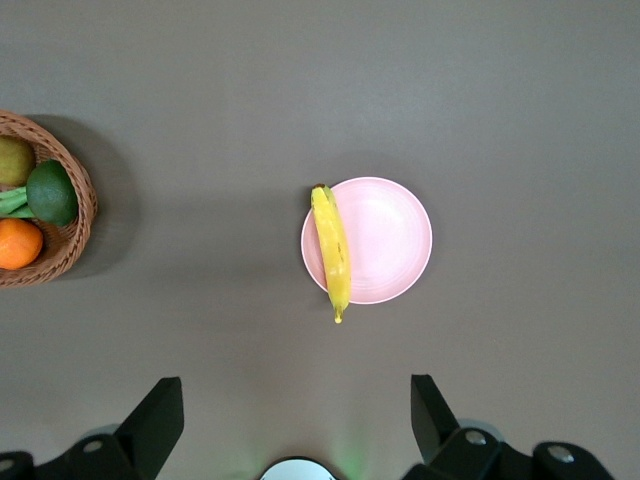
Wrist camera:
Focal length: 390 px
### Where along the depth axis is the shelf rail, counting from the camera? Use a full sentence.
I don't see any shelf rail in this image.

